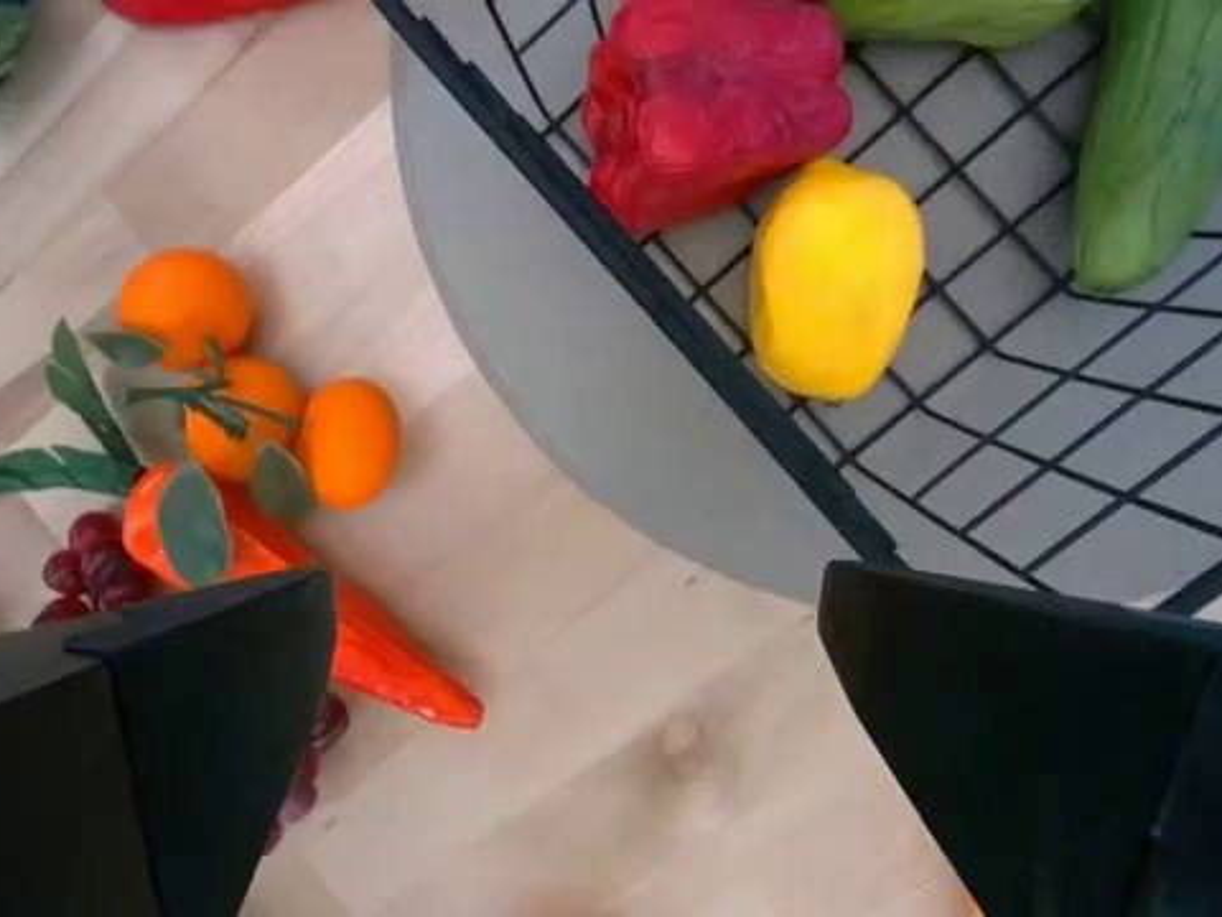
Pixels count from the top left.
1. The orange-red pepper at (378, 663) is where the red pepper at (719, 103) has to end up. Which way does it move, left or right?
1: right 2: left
2
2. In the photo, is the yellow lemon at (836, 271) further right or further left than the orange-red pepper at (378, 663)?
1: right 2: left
1
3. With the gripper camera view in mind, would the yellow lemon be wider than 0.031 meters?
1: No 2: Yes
2
